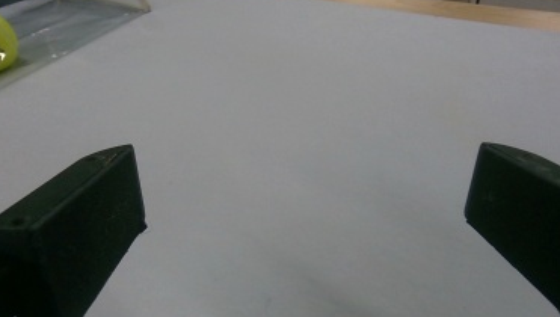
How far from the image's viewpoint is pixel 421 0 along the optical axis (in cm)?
41.3

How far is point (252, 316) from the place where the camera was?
14.8 cm

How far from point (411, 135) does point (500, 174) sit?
0.149 metres

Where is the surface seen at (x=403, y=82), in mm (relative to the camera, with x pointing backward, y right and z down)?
(-265, 100, -62)

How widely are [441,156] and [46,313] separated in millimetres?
207

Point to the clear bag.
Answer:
[74,9]

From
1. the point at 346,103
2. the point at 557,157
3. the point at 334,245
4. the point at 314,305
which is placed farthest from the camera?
the point at 346,103

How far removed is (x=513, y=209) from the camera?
74 millimetres

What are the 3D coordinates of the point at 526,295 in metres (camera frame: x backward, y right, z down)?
(-0.141, 0.107, 0.059)

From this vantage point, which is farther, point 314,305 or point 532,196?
point 314,305

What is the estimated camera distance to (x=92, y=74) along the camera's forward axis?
1.087 ft

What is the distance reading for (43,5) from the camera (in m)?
0.508

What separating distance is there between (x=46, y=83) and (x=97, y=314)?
27.1 centimetres

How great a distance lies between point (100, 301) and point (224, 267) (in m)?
0.063

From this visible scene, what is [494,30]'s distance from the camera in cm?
30.7

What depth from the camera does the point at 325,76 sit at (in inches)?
11.17

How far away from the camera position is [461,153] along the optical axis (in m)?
0.204

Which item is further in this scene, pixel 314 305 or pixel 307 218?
pixel 307 218
